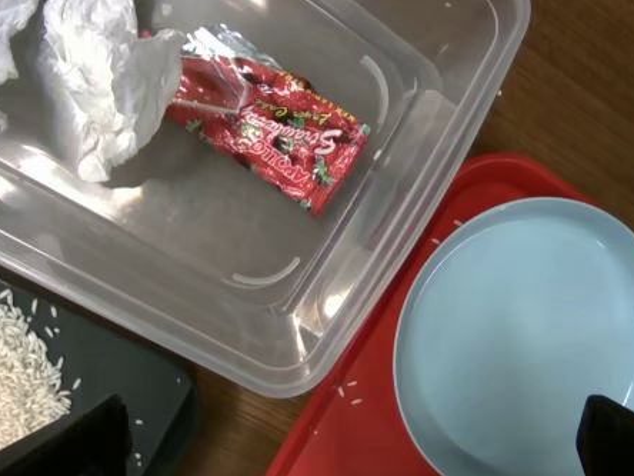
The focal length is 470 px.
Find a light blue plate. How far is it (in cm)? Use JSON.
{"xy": [536, 325], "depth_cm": 29.4}
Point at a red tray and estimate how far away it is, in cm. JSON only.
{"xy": [349, 466], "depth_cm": 27.7}
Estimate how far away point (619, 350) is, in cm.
30.6
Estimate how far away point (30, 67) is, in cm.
23.3
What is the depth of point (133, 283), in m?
0.251
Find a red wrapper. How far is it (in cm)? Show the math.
Position in the image: (292, 137)
Opposite edges: (183, 63), (347, 172)
Size in pixels = √((347 − 183)² + (172 − 63)²) = 197 px
Physical size ≈ 9.6 cm
Depth = focal length × physical size ÷ size in pixels = 470 × 9.6 ÷ 197 = 22.9 cm
